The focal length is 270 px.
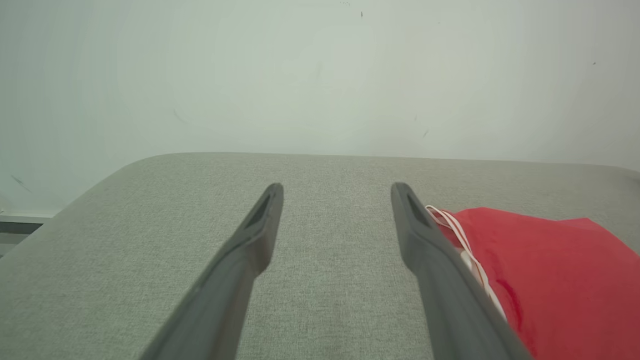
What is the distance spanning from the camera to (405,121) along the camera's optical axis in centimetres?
64.9

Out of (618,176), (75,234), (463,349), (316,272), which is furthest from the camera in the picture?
(618,176)

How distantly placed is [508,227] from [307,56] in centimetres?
50.5

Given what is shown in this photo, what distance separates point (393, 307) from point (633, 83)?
2.981ft

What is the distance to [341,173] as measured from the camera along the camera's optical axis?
41.6 centimetres

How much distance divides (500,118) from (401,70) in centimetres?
29.0

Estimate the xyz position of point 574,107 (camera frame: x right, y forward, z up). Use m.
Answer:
(0.653, 0.631, 0.187)

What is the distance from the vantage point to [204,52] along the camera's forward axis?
57.9 cm

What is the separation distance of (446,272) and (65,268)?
0.342 m

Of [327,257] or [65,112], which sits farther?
[65,112]

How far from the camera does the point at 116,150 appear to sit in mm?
669

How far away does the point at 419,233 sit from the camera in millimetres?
80

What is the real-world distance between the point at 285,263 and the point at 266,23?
0.511m

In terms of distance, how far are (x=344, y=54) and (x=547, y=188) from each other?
0.459 m

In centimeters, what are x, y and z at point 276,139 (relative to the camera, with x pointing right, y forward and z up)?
(-10.4, 66.5, 9.9)

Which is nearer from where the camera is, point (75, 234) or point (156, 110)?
point (75, 234)

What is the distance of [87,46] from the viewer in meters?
0.568

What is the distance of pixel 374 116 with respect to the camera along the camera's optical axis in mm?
642

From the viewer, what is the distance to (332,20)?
55.7 cm

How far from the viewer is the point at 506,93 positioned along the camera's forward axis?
619 millimetres

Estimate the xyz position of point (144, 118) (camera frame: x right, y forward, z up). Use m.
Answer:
(-0.406, 0.637, 0.143)

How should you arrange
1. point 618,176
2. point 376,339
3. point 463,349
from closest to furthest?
point 463,349, point 376,339, point 618,176

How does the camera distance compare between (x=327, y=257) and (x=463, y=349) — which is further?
(x=327, y=257)
